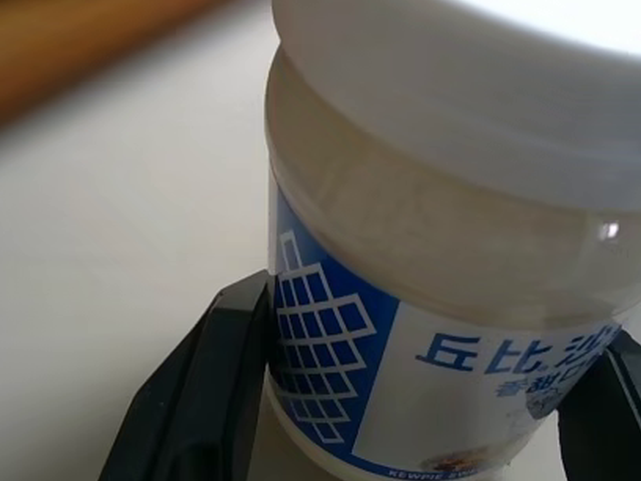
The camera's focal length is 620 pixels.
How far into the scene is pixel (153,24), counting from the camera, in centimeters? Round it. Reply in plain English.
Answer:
Pixel (153,24) appears at a camera distance of 21 centimeters.
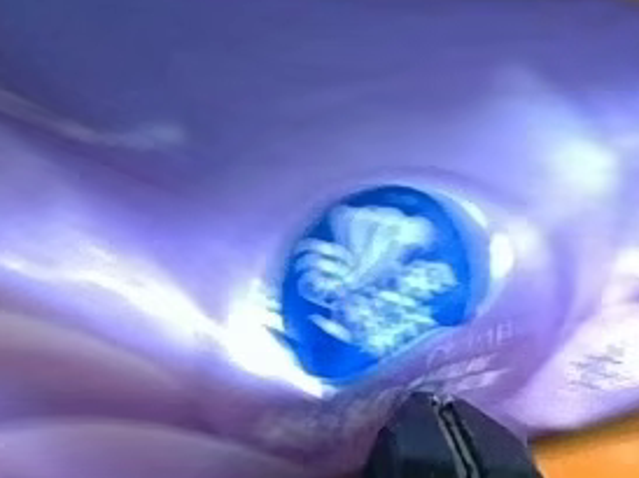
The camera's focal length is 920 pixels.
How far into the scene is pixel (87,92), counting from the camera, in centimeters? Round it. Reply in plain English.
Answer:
Pixel (87,92) appears at a camera distance of 11 centimeters.
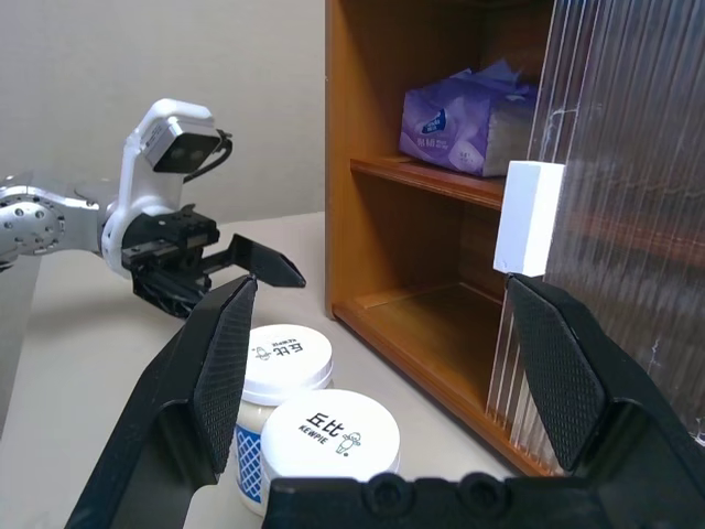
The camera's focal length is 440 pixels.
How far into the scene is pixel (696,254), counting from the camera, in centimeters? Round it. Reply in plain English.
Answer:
Pixel (696,254) appears at a camera distance of 18 centimeters.
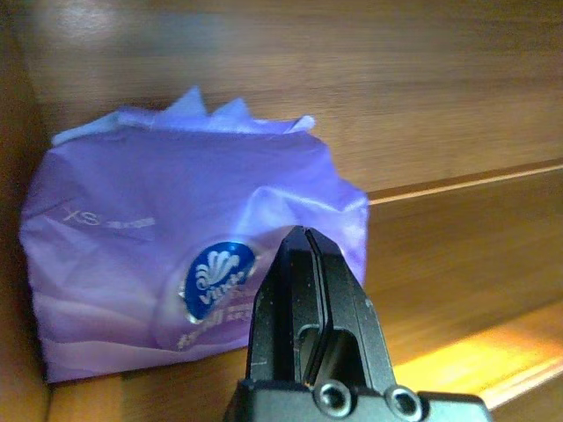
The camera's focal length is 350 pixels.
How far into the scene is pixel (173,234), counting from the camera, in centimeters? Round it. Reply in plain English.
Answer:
Pixel (173,234) appears at a camera distance of 9 centimeters.
